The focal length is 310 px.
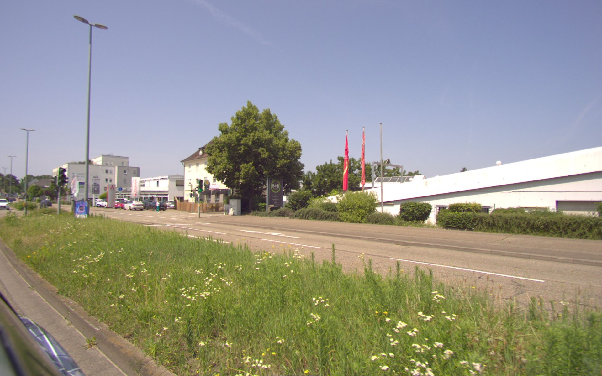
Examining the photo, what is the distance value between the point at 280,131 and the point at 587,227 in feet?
83.2

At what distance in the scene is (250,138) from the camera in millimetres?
27127

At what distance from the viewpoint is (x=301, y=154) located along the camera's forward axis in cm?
2972

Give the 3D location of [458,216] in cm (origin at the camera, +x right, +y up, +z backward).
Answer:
(822, -145, -1580)

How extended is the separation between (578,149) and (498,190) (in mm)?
4994

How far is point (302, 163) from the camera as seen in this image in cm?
2859

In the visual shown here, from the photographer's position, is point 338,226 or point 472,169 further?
point 472,169

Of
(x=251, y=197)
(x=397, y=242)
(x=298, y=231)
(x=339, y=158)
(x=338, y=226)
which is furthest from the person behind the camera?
(x=339, y=158)

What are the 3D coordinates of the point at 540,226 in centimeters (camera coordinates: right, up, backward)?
(1049, -166, -1347)

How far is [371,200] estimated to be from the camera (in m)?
19.8

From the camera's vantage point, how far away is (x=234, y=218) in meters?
25.4

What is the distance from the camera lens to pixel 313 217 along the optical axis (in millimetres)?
22925

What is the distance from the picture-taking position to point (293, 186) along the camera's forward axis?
3207cm

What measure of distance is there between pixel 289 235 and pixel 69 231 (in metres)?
8.48

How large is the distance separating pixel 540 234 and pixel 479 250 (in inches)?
215

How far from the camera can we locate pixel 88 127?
15924mm

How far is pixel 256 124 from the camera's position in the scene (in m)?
28.6

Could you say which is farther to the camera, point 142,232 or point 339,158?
point 339,158

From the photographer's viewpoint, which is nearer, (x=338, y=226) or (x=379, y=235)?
(x=379, y=235)

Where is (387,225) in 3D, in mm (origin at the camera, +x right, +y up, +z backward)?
(5197, -2166, -17925)

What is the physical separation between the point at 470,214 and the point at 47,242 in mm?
16809

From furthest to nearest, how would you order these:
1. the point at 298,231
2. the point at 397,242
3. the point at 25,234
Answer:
the point at 298,231 > the point at 397,242 > the point at 25,234

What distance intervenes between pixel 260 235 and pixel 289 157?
47.5 ft
